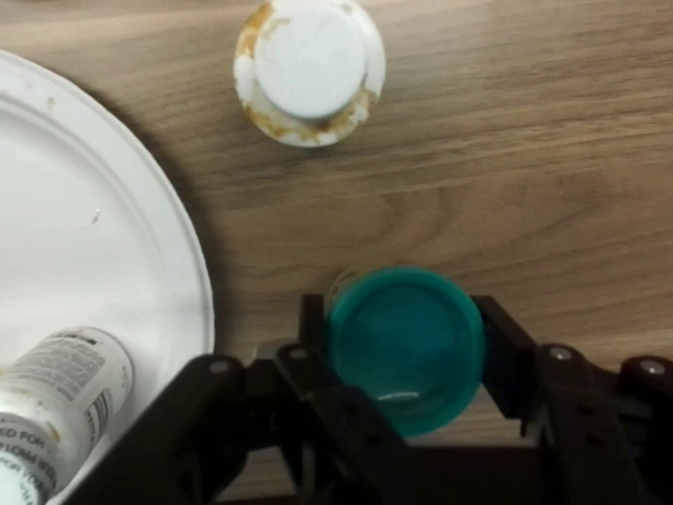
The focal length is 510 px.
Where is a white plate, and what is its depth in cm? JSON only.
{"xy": [23, 229], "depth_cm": 22.6}
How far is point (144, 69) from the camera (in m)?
0.211
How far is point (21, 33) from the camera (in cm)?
20.8
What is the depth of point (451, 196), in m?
0.224
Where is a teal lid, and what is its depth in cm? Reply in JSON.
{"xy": [406, 346], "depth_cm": 15.9}
